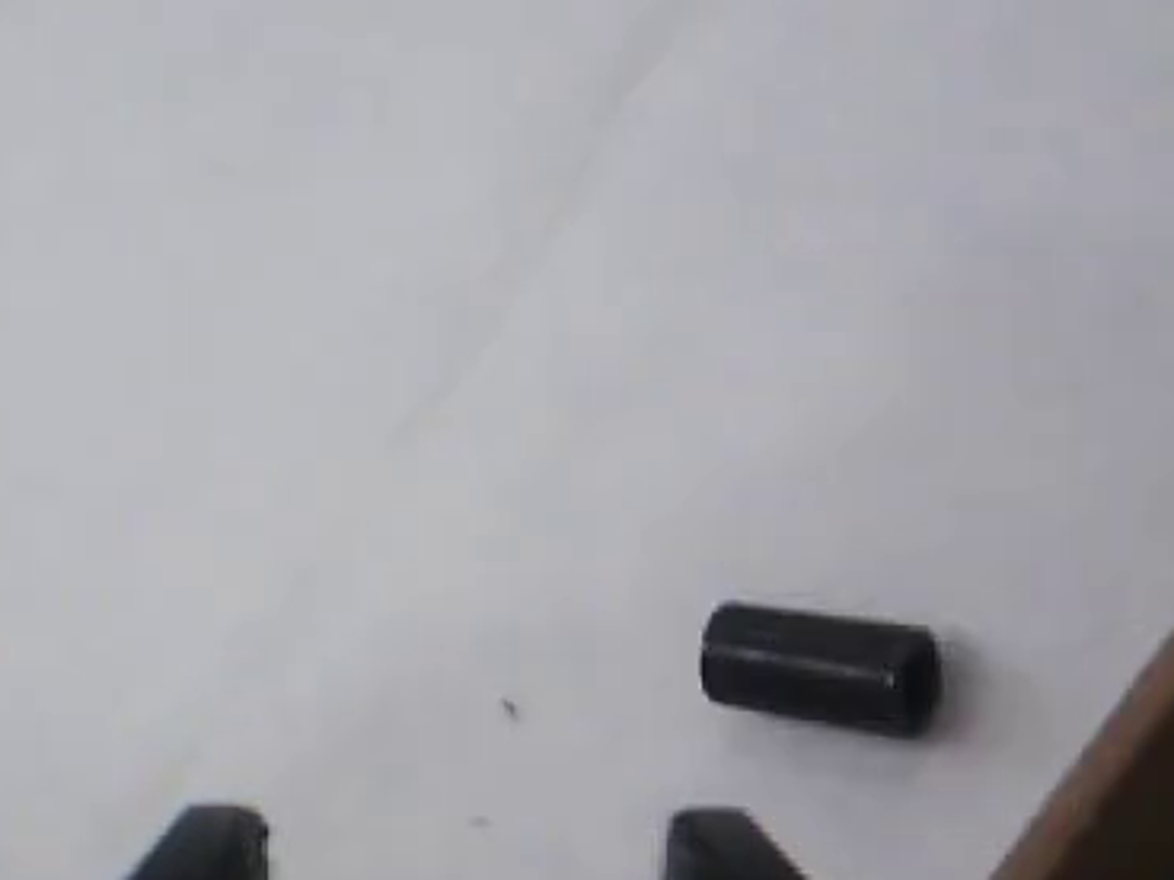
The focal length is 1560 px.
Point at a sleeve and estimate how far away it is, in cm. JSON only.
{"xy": [818, 671], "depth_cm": 24.2}
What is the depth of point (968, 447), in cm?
25.2
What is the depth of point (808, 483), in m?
0.266
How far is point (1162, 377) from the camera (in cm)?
23.7
